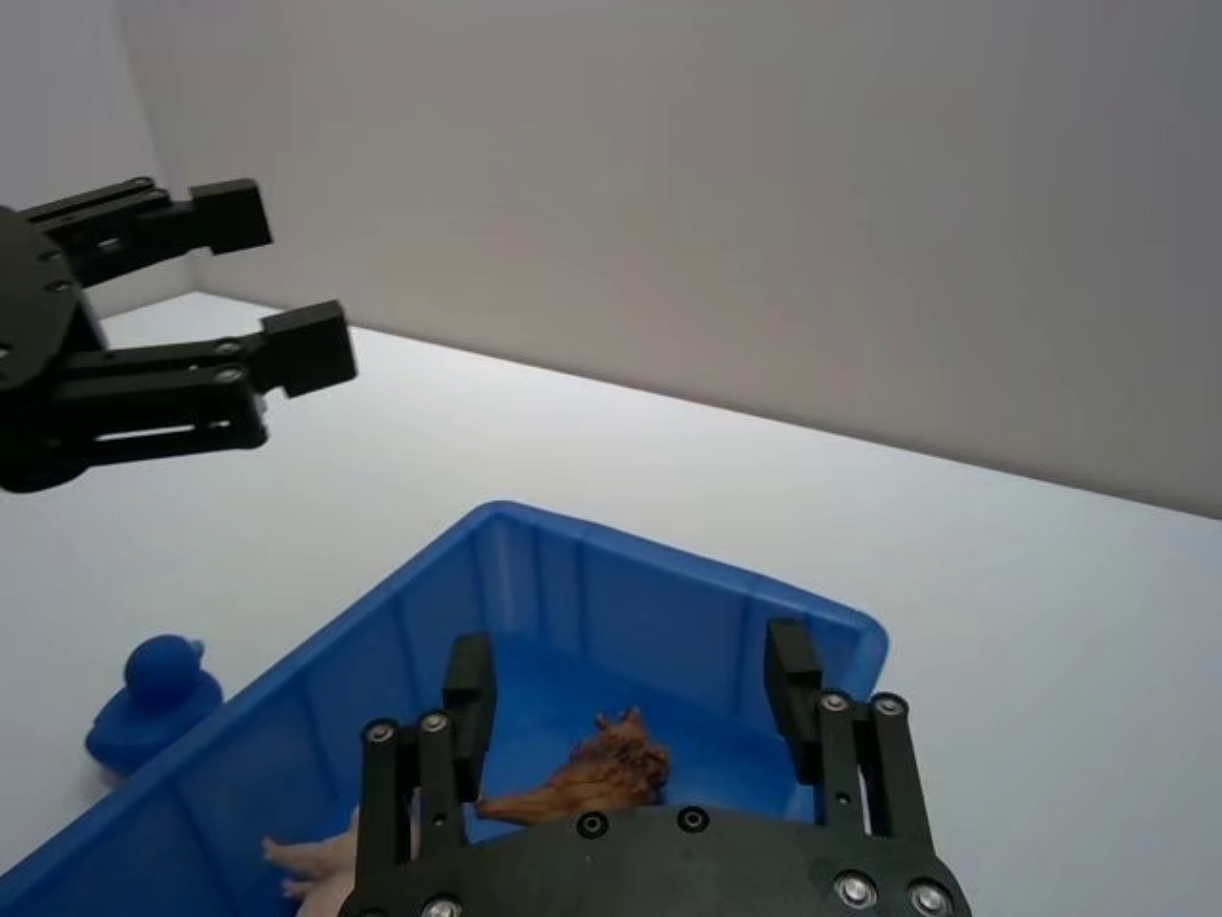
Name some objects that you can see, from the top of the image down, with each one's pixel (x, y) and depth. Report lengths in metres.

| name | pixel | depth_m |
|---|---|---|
| blue plastic bin | [585, 619] | 0.331 |
| blue rubber duck | [167, 692] | 0.297 |
| brown toy animal | [617, 767] | 0.262 |

